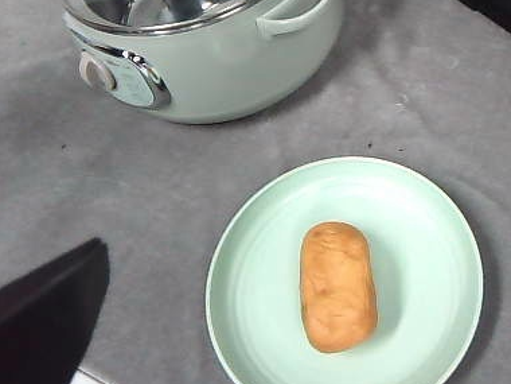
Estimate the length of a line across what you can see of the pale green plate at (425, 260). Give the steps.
Physical size ≈ 19.9 cm
Opposite edges: (207, 292), (482, 292)
Size in the image = 482 − 207 = 275 px
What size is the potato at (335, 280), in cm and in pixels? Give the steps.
Physical size ≈ 8.7 cm
Opposite edges: (329, 222), (343, 349)
Size in the image = √((343 − 329)² + (349 − 222)²) = 128 px
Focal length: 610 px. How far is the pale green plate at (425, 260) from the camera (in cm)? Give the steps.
Distance = focal length × physical size / size in the image = 610 × 19.9 / 275 = 44.1 cm
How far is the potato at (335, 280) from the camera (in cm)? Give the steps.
Distance = focal length × physical size / size in the image = 610 × 8.7 / 128 = 41.5 cm
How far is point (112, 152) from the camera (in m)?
0.58
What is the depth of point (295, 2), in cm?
49.7
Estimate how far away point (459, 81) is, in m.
0.56
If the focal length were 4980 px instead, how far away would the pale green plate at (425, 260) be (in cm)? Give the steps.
Distance = focal length × physical size / size in the image = 4980 × 19.9 / 275 = 360.4 cm
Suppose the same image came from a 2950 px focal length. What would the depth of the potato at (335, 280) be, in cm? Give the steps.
Distance = focal length × physical size / size in the image = 2950 × 8.7 / 128 = 200.5 cm
